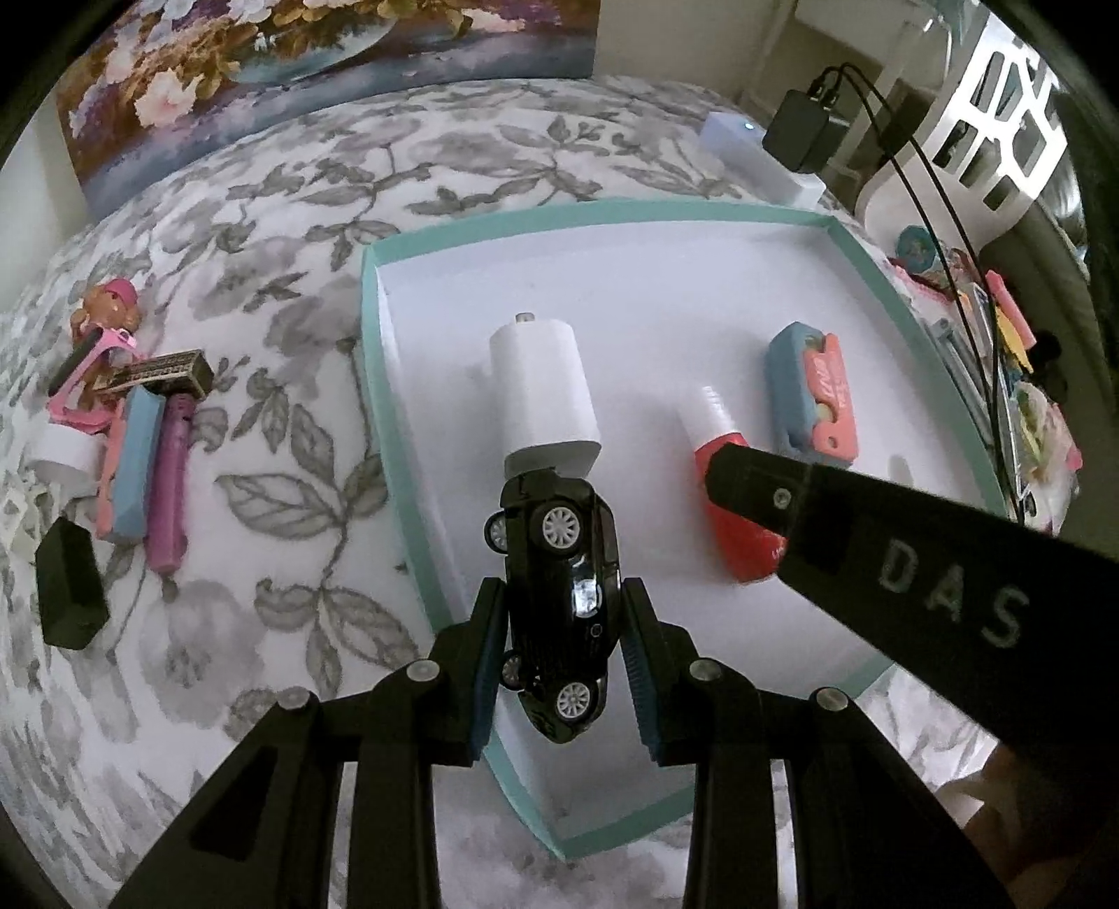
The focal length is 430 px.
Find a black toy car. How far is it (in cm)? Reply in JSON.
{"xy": [553, 528], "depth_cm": 10.1}
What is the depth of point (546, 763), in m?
0.124
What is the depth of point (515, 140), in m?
0.238
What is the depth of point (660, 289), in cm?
19.3
